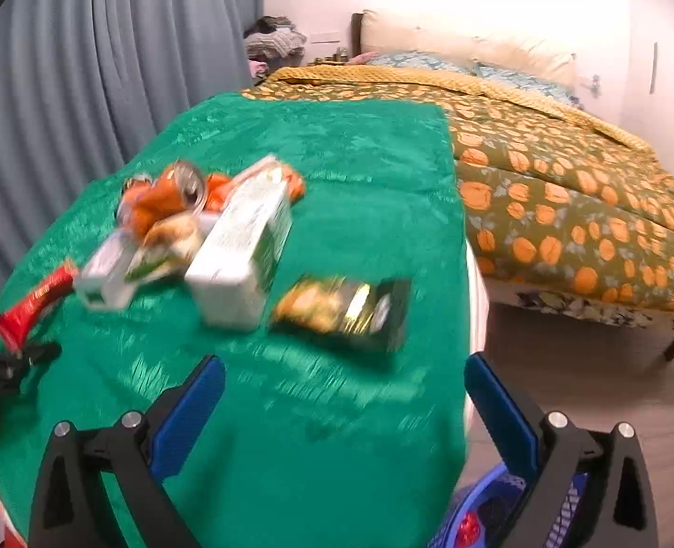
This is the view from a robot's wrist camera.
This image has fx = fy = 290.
In camera coordinates, the yellow-and-black snack packet @ (343,311) has a depth of 16.4 centimeters.
The camera is separated from the spot at pixel (163,383) by 14.8 centimeters.
The distance between the lens and the bed @ (578,179) is 35.6 centimeters.
Of the spot at pixel (185,150) and the spot at pixel (527,94), the one sitting further away is the spot at pixel (527,94).
The z-distance from the camera to the spot at pixel (168,245) is 18.9 centimeters.
The z-distance from the camera to the spot at pixel (326,198) is 29.3 centimeters.
The estimated depth of the spot at pixel (433,71) from the camera is 103.4 centimeters.
Measured from the camera, the spot at pixel (384,165) is 34.9 centimeters away.
